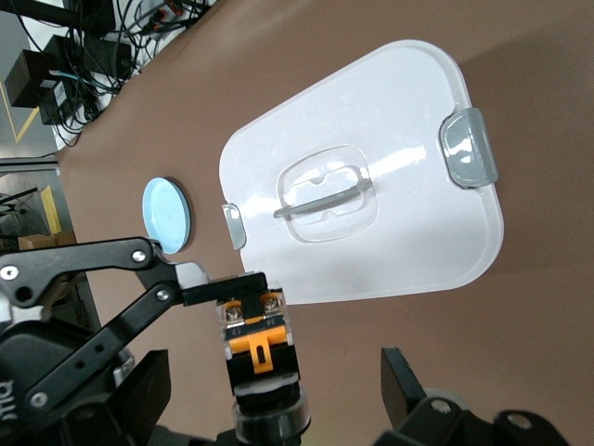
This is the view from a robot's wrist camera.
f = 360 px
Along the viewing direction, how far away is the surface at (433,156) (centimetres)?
That's 31.6 centimetres.
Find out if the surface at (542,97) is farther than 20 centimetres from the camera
yes
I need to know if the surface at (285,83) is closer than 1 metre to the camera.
yes
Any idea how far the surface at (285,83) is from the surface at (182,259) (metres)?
Just about 0.485 metres.
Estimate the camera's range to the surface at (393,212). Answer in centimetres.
Depth: 35.0 centimetres.
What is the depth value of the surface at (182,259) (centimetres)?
I'd say 85.4 centimetres.
